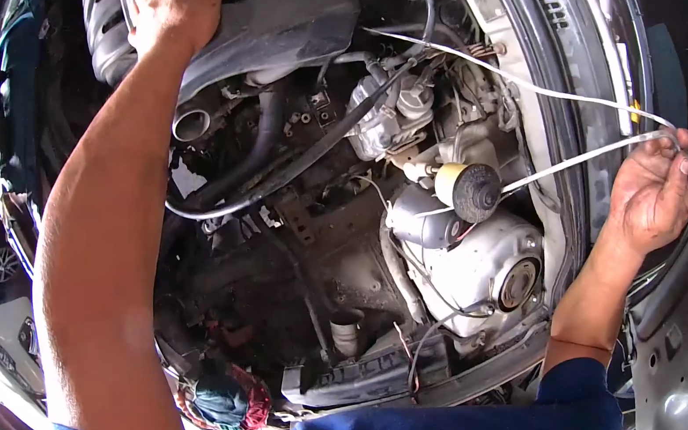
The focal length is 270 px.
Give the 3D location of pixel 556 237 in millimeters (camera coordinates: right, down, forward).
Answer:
(308, 30, 305)

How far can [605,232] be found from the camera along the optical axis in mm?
177

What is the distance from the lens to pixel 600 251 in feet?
0.610

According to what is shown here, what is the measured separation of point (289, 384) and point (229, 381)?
10.7 centimetres

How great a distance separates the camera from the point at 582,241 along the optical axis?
214 mm

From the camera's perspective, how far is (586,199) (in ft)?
0.638

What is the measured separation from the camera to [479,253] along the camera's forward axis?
13.05 inches

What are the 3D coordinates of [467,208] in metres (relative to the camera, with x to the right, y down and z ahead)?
(0.111, -0.007, 0.227)

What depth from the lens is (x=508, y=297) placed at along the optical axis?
327 millimetres

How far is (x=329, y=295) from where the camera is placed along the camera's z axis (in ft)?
1.652

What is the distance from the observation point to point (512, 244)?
0.321m

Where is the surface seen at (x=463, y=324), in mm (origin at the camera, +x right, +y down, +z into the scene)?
(175, 160, 347)

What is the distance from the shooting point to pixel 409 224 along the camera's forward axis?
0.337m
